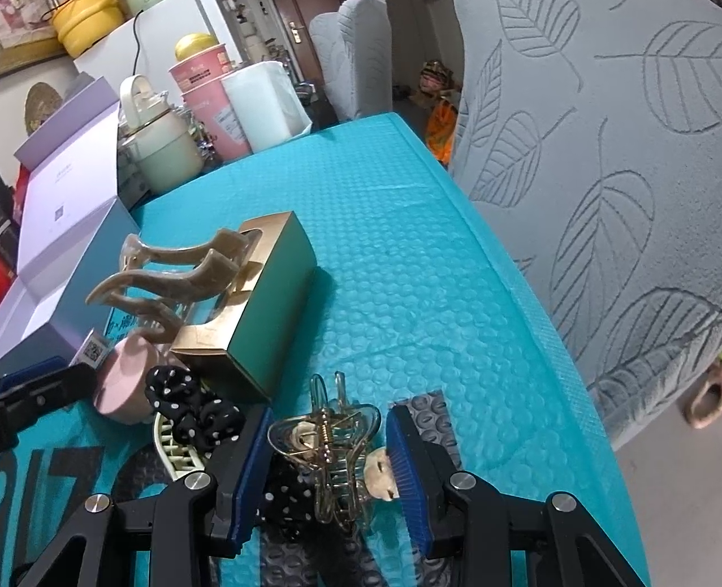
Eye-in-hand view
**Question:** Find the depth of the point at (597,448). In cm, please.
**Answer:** It's roughly 10.1 centimetres from the lens.

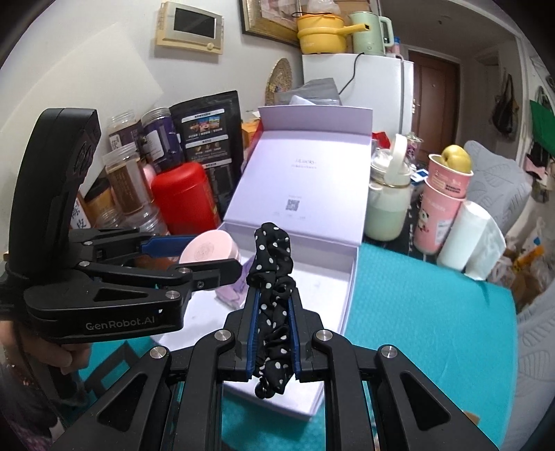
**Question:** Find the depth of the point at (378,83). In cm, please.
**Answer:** It's roughly 64.4 centimetres from the lens.

